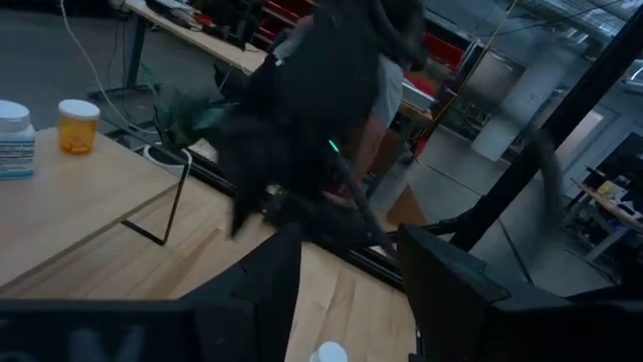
Q1. Is the bottle seen at x=16, y=129 located at the right of the gripper, in this picture? Reply YES or NO.
A1. NO

